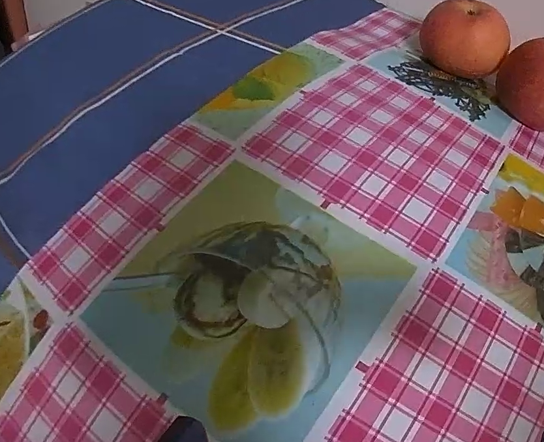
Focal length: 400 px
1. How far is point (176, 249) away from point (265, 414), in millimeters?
88 millimeters.
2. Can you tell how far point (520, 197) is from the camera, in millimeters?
207 millimeters.
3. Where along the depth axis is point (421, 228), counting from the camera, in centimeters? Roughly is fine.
19 centimeters.
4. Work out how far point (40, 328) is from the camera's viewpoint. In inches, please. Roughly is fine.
7 inches.
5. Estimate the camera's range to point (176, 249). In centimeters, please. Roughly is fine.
19 centimeters.
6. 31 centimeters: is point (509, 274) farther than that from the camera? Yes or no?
No.
